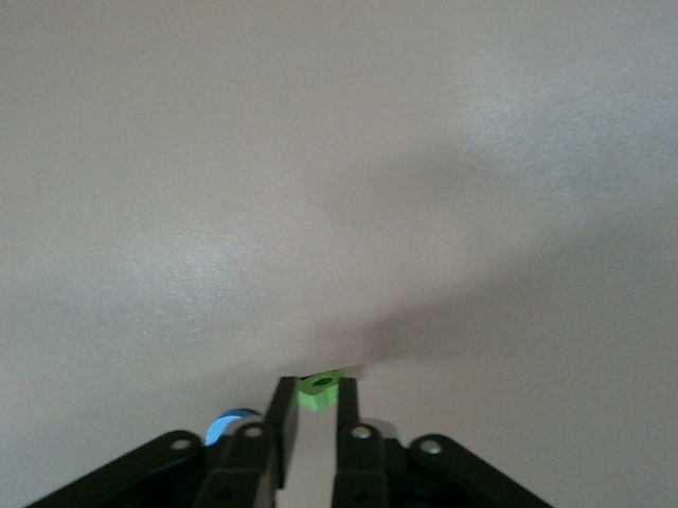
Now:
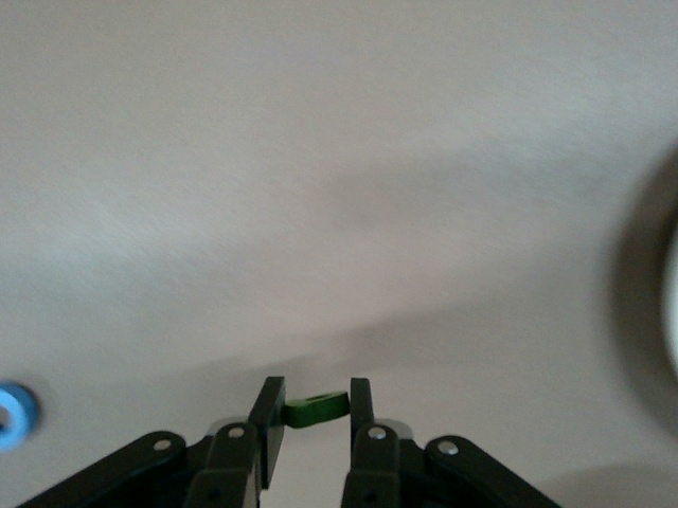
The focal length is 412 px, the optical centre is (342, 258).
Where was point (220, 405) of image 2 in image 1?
[420, 404]
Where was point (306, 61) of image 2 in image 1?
[491, 62]
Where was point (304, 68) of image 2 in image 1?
[489, 69]
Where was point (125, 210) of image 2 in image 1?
[321, 220]
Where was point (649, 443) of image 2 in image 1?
out of view
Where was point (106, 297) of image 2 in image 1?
[305, 306]
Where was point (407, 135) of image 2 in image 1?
[595, 125]
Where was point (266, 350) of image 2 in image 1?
[463, 348]
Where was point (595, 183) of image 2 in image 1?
out of view
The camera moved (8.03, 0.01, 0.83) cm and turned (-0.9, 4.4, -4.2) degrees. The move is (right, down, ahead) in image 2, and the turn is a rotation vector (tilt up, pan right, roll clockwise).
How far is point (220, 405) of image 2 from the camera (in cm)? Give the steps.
Same point in image 1: (420, 404)
Lens distortion: small
Corrected for the turn = (420, 404) rotated by (0.9, -4.4, 4.2) degrees = (377, 399)
Parallax in x = 377 − 220 = 157 px
Pixels from centre = 377 − 342 = 35 px
Depth = (focal length × move right − pixels from centre × move ahead) / parallax = (412 × 8.03 − 35 × 0.83) / 157 = (3308.36 − 29.05) / 157 = 3279.31 / 157 = 20.9 cm
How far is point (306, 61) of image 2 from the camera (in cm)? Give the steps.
Same point in image 1: (491, 62)
Lens distortion: small
Corrected for the turn = (491, 62) rotated by (0.9, -4.4, 4.2) degrees = (471, 69)
Parallax in x = 471 − 306 = 165 px
Pixels from centre = 471 − 342 = 129 px
Depth = (focal length × move right − pixels from centre × move ahead) / parallax = (412 × 8.03 − 129 × 0.83) / 165 = (3308.36 − 107.07) / 165 = 3201.29 / 165 = 19.4 cm
